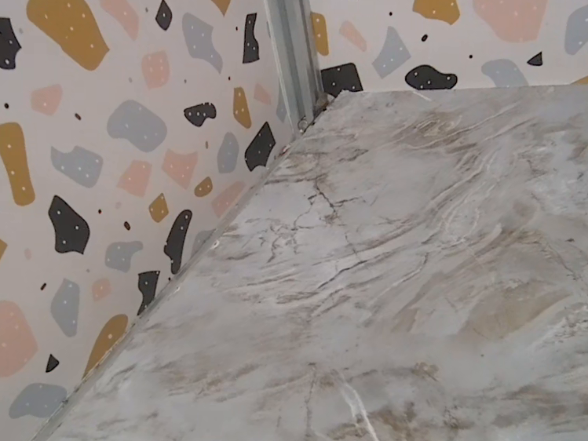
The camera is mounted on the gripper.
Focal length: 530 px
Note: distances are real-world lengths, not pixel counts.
* **distance between point x=436, y=424 and point x=23, y=126:** 31 centimetres
* **point x=227, y=136/point x=575, y=280 closer to camera:** Point x=575, y=280
* **deeper of point x=513, y=56 and point x=309, y=325:** Point x=513, y=56
